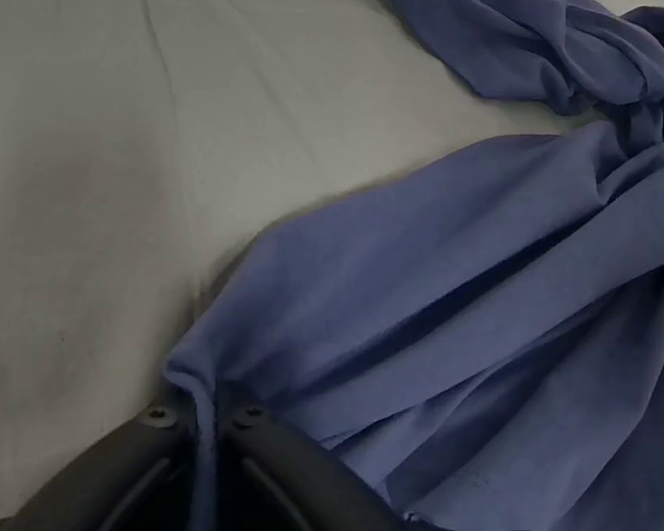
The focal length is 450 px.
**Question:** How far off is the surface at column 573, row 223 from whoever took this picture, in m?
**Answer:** 0.168 meters

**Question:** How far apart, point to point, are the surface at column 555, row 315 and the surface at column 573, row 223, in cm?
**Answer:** 4.2 centimeters

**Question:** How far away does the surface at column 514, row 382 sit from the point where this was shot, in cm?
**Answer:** 15.5 centimeters

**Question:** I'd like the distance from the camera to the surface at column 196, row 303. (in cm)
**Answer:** 11.6 centimeters

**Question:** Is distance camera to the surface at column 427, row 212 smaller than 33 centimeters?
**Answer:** Yes

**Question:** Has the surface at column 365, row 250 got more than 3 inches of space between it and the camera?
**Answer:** Yes

